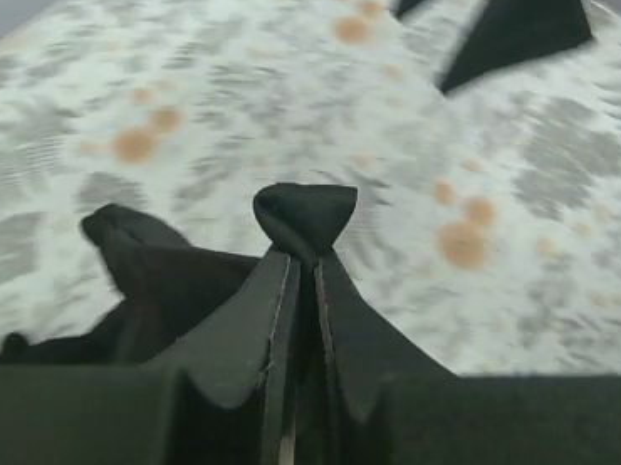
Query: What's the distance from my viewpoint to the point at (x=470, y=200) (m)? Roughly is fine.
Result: 0.62
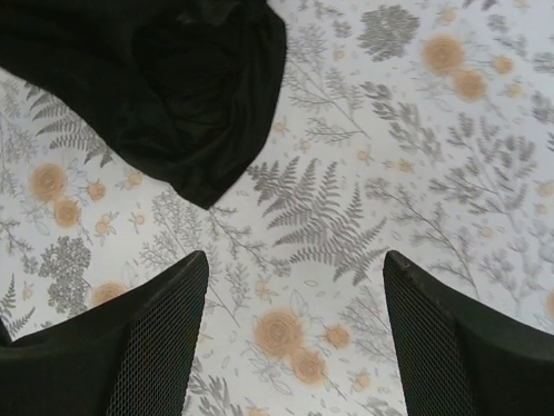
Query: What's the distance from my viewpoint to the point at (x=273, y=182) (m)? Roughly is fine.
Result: 0.43
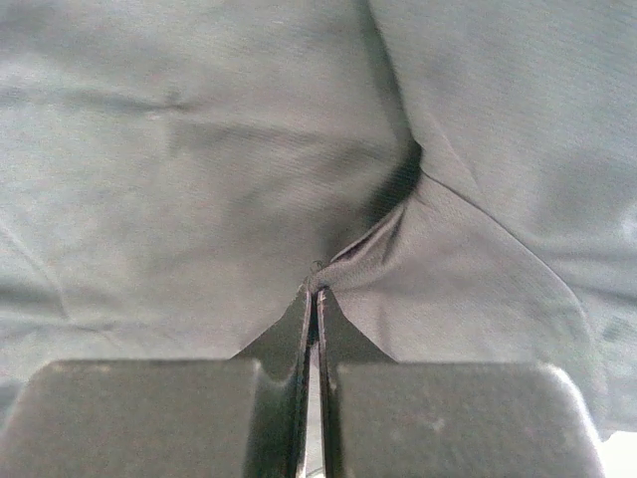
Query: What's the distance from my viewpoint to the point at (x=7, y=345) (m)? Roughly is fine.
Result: 0.23
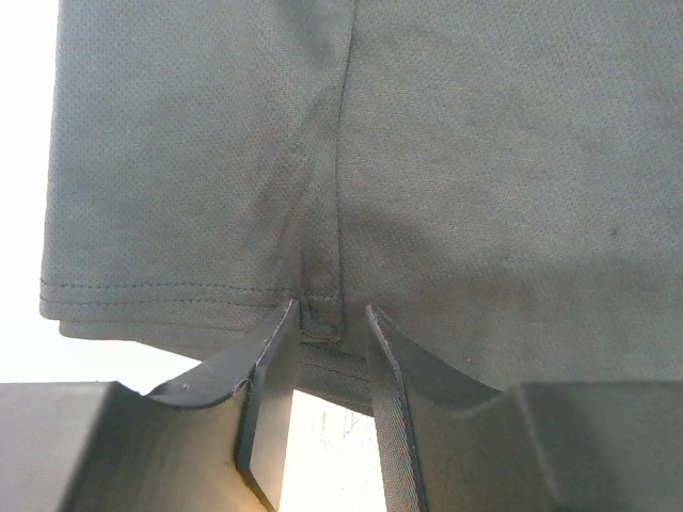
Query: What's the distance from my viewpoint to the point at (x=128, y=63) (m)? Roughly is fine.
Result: 0.13
